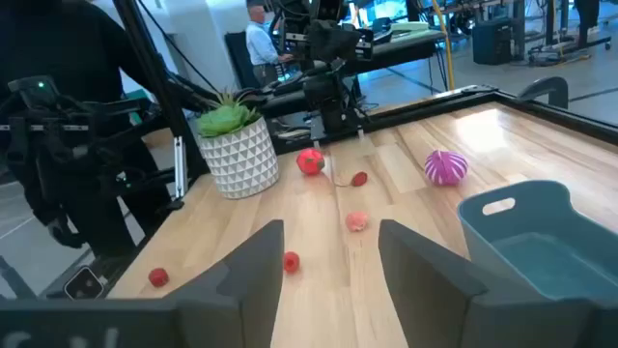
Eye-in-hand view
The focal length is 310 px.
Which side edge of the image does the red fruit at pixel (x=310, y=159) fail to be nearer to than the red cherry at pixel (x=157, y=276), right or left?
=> left
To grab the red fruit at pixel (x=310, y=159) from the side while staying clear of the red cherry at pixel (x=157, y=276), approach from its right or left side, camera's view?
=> right
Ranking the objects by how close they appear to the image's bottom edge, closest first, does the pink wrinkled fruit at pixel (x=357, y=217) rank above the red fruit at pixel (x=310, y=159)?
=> yes
